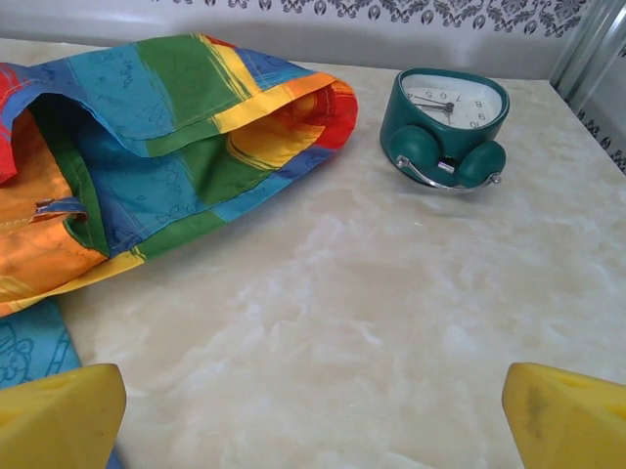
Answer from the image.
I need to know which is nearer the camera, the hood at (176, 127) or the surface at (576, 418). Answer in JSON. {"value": "surface at (576, 418)"}
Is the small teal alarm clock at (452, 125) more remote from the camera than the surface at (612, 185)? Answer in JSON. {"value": false}
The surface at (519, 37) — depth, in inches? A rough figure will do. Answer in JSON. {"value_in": 17}
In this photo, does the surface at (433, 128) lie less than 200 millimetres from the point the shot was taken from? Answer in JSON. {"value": false}
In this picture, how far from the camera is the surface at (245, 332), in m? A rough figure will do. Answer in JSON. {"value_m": 0.20}
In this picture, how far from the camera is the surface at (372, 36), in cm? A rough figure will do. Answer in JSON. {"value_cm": 44}
